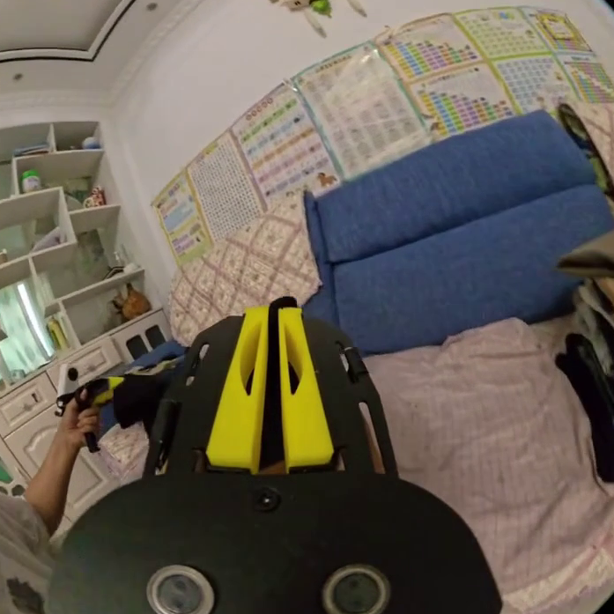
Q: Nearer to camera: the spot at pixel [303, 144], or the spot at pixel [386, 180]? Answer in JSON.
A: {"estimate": "spot at pixel [386, 180]"}
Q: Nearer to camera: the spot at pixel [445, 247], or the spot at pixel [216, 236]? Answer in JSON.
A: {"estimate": "spot at pixel [445, 247]"}
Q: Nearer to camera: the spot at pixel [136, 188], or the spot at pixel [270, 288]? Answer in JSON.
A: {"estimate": "spot at pixel [270, 288]"}
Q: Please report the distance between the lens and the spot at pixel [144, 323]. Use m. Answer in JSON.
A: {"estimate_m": 2.28}
